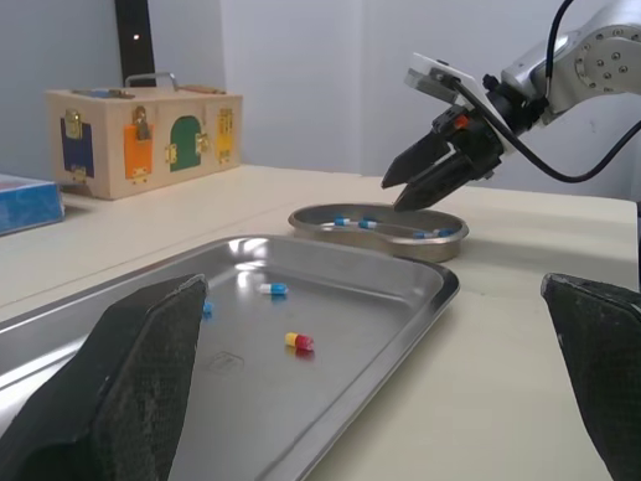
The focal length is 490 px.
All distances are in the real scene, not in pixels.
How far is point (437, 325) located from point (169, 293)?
0.816 ft

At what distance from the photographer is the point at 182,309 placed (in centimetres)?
8.6

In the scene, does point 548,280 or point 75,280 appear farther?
point 75,280

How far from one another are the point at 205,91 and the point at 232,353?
661 mm

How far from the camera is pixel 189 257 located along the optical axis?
0.383 metres

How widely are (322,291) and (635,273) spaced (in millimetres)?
245

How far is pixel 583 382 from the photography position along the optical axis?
8.6cm

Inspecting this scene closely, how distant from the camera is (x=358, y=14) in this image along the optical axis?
35.47 inches

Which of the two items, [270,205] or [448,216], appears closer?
[448,216]

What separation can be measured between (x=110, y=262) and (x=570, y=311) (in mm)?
412

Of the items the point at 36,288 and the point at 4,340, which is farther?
the point at 36,288

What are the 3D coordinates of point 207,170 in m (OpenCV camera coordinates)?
(-0.186, -0.116, 0.824)

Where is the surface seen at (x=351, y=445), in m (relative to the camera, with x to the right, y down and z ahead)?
(0.013, 0.087, 0.207)

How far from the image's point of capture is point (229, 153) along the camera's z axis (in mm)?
880

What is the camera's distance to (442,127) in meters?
0.401

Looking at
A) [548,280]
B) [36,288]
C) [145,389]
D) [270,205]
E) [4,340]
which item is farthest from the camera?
[270,205]

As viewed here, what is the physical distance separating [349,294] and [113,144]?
1.422 ft

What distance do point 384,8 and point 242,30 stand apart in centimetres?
26.9

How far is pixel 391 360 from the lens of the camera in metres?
0.242

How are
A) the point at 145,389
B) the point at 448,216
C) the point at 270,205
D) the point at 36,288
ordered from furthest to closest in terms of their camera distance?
the point at 270,205, the point at 448,216, the point at 36,288, the point at 145,389

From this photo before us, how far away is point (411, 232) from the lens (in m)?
0.483

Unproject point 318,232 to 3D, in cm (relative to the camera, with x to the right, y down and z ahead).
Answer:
(-0.2, -0.7, 44.7)

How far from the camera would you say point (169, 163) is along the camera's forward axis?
0.734m
